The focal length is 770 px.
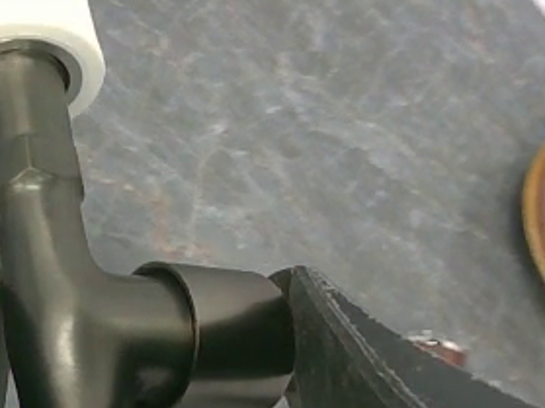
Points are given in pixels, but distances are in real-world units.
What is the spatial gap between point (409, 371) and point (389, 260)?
0.345 metres

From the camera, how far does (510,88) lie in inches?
22.03

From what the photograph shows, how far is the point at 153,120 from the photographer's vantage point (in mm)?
396

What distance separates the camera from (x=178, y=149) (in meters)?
0.397

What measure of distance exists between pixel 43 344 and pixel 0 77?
54 mm

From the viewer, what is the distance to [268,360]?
0.140m

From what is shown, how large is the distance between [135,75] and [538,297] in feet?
0.900

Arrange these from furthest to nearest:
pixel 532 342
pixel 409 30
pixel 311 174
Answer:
pixel 409 30, pixel 532 342, pixel 311 174

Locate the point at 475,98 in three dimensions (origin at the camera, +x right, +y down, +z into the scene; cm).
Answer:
(13.4, -7.1, 53.5)

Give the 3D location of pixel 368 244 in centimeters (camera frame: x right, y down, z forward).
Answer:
(5.1, 2.2, 43.5)

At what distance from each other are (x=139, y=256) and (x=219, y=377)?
233 mm

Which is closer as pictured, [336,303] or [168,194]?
[336,303]

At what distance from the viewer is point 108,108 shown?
0.385m

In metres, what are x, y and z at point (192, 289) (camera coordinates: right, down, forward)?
(-0.014, 0.015, 0.136)

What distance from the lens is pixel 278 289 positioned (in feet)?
0.488

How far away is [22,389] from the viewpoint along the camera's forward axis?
11.7 centimetres

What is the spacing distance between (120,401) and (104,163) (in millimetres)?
263

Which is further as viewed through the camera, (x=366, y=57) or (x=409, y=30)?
(x=409, y=30)

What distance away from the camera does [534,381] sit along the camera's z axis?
1.495 ft

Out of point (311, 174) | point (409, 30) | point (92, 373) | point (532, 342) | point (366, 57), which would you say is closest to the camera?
point (92, 373)

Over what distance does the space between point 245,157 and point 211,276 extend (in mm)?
277

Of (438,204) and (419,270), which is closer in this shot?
(419,270)

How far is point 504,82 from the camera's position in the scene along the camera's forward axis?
558mm
